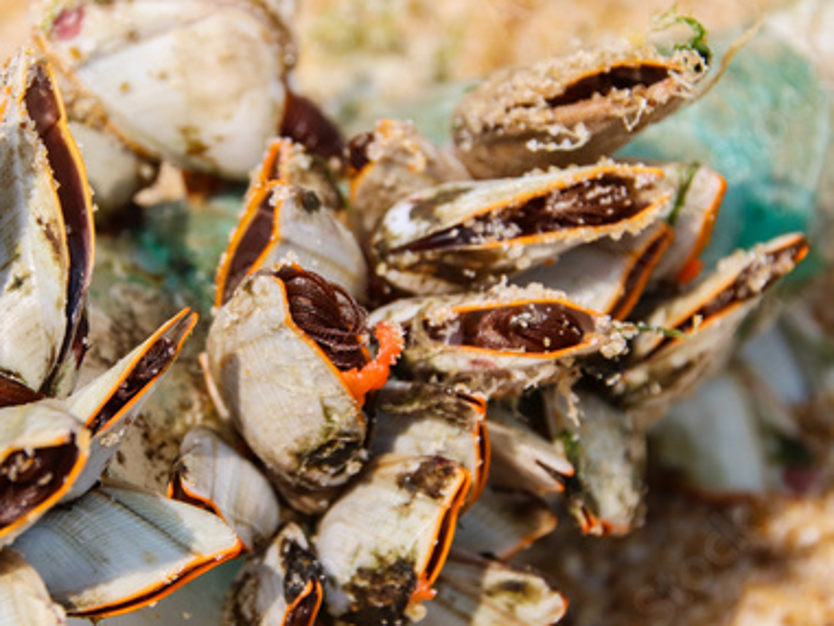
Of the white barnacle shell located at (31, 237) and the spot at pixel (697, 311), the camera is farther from the spot at pixel (697, 311).
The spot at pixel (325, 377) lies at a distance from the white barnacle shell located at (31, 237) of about 3.2 centimeters.
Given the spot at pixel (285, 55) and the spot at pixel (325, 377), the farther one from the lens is the spot at pixel (285, 55).
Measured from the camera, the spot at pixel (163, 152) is 19.3 centimeters away.
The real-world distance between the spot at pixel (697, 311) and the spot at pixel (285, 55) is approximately 6.0 centimeters.
